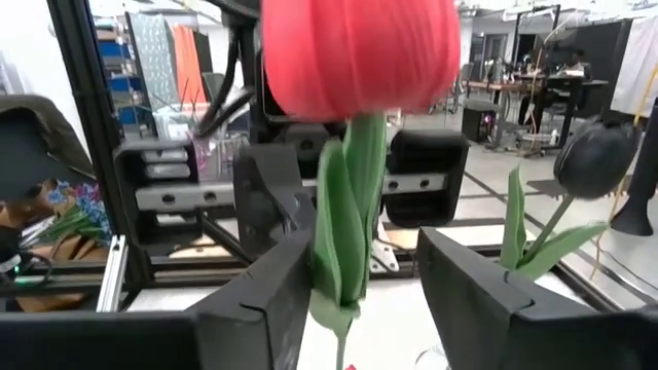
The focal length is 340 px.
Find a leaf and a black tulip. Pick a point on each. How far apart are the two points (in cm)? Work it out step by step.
Leaf: at (574, 236), depth ≈ 20.7 cm
Black tulip: at (597, 153), depth ≈ 17.6 cm
Gap in the image plane ≈ 5.0 cm
Depth gap = 20.7 − 17.6 = 3.1 cm
Distance = √(gap in the image plane² + depth gap²) = √(5.0² + 3.1²) = 5.9 cm
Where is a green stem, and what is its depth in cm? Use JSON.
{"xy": [560, 211], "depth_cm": 20.8}
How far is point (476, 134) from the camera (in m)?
5.10
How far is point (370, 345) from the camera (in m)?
0.45
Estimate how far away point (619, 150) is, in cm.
17.4
